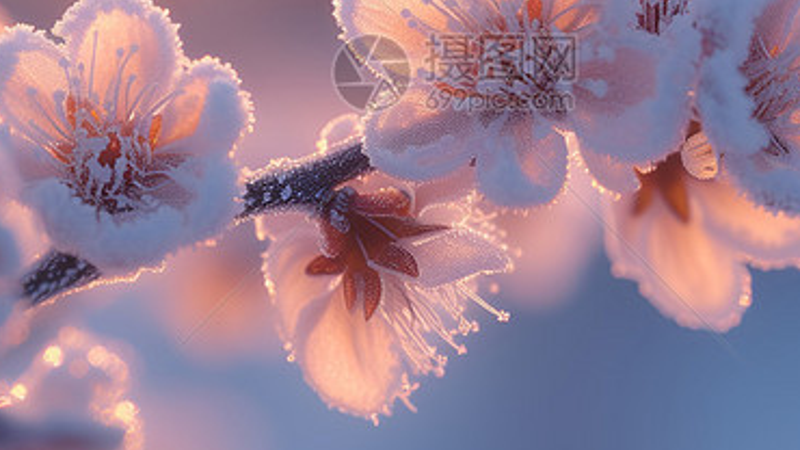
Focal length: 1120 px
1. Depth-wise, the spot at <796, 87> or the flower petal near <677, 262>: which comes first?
The spot at <796, 87>.
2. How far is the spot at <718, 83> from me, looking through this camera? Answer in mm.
~57 mm.
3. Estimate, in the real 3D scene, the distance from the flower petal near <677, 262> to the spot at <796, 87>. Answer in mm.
~32 mm.
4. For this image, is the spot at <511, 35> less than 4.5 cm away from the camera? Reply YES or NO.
NO.
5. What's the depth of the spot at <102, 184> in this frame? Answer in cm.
~6.1 cm.
